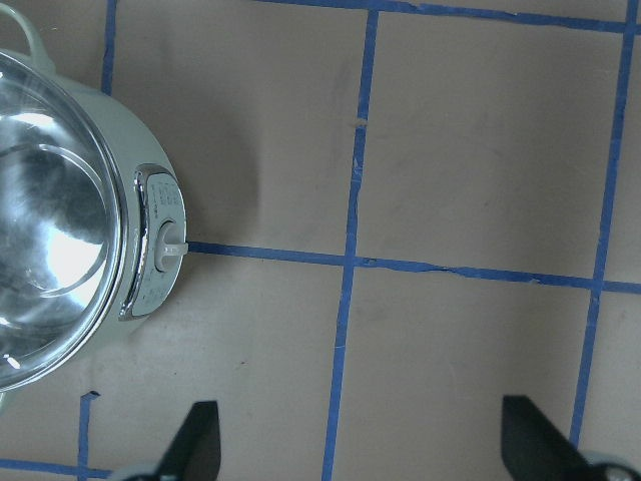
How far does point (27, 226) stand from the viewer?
39.3 centimetres

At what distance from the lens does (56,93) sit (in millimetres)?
307

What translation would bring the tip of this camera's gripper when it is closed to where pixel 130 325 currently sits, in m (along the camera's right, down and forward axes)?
(-0.166, 0.010, 0.208)

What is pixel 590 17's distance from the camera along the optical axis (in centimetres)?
42.0

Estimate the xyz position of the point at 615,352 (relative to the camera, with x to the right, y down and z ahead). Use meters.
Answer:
(0.277, 0.110, 0.442)

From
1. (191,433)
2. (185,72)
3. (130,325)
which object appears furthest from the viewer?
(185,72)

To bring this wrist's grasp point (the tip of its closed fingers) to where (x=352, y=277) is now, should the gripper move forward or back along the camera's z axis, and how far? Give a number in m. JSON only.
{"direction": "forward", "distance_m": 0.282}

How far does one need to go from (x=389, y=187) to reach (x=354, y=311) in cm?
12.2

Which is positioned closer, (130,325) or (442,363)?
(130,325)

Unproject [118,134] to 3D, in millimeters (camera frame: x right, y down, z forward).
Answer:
(-148, -73, 330)

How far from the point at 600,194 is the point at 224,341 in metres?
0.38

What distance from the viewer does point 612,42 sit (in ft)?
1.38

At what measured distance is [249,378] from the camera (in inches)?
17.75

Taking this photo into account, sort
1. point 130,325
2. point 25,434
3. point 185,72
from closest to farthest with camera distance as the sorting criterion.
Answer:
point 130,325 → point 185,72 → point 25,434

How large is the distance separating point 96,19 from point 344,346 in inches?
15.16

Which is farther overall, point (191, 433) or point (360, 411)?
point (360, 411)

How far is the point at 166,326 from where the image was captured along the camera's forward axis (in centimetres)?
44.8

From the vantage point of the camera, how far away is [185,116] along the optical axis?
43.4 cm

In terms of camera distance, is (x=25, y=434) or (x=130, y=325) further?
(x=25, y=434)

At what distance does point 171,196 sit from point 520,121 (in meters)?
0.32

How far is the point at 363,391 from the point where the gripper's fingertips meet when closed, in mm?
305

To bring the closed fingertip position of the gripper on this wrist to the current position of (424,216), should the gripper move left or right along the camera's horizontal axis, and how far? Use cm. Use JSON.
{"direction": "right", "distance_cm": 8.1}

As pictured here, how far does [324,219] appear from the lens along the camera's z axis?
1.438ft

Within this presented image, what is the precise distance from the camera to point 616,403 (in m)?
0.45

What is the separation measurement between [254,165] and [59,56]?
0.687 feet

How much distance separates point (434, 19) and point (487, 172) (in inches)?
5.85

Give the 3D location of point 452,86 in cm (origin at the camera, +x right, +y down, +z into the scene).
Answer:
(11.6, -13.9, 42.7)
